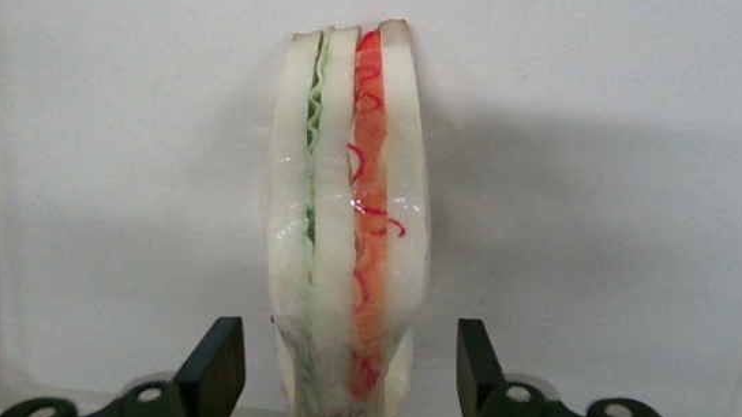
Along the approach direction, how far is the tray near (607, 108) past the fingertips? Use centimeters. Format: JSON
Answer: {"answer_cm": 6.6}
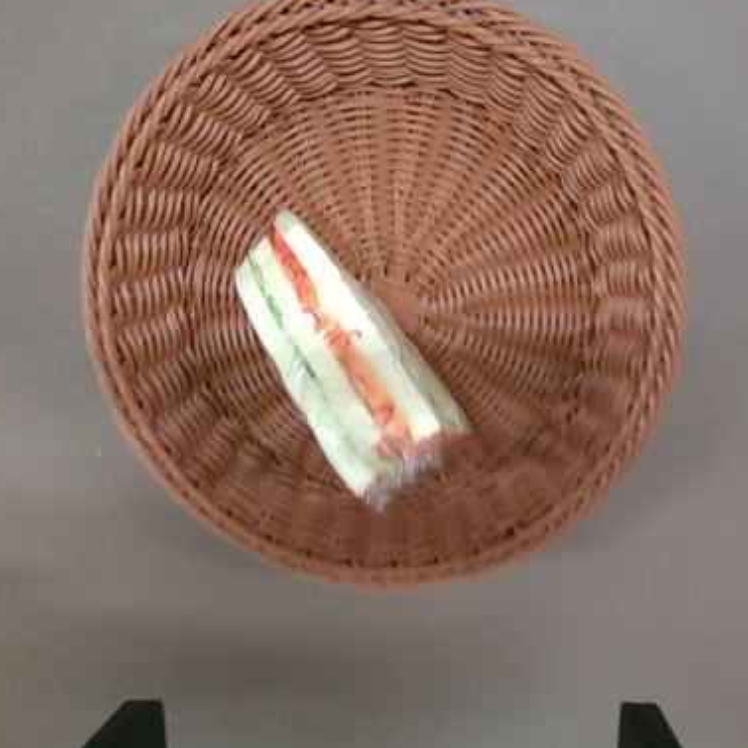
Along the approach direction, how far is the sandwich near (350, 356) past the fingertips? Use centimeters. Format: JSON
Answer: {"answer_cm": 19.1}
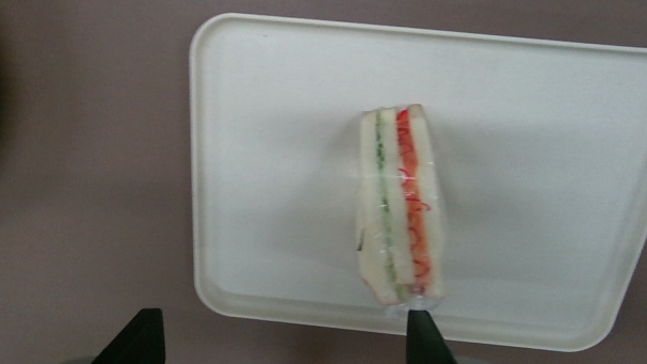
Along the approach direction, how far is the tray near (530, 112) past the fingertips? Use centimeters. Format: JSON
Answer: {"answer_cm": 17.2}
